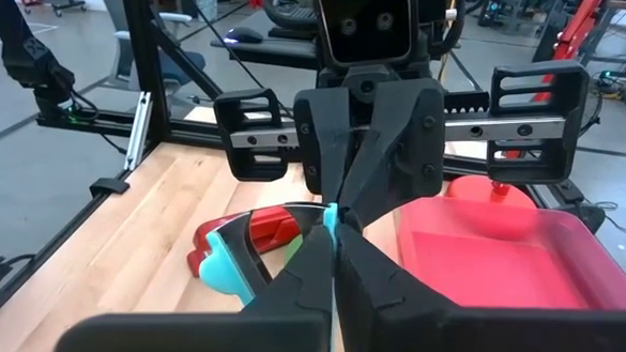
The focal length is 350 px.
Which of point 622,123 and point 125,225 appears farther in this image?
point 622,123

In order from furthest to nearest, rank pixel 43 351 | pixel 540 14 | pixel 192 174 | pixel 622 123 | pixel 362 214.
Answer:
1. pixel 540 14
2. pixel 622 123
3. pixel 192 174
4. pixel 43 351
5. pixel 362 214

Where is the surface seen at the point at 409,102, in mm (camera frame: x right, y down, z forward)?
(42, -33, 155)

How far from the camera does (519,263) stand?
518mm

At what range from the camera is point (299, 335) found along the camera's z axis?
3.4 cm

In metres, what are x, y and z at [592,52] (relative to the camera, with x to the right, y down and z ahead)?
(3.262, -1.438, 4.174)

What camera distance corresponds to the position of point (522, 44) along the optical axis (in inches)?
201.85

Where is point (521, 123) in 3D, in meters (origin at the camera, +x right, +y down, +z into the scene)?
(0.095, -0.024, 0.162)

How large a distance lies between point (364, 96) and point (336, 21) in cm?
4.1

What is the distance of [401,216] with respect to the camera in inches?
22.37

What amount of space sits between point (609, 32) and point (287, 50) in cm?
538.9

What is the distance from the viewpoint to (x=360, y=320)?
7.2 cm

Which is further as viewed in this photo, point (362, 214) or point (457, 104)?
point (457, 104)

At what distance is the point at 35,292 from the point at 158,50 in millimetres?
423

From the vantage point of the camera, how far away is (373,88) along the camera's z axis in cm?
18.2

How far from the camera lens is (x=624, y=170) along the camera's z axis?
255.5cm

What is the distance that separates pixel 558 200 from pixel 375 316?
66.6 cm

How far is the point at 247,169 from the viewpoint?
22.6cm

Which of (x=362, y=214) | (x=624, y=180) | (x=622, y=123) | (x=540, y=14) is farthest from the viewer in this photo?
(x=540, y=14)

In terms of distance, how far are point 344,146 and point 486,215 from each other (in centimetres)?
47.3

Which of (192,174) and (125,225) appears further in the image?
(192,174)

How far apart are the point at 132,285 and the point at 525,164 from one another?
44.0 centimetres

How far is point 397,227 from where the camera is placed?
0.560m
